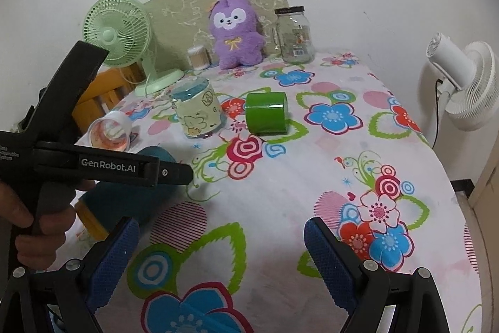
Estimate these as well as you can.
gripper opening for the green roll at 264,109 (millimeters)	49
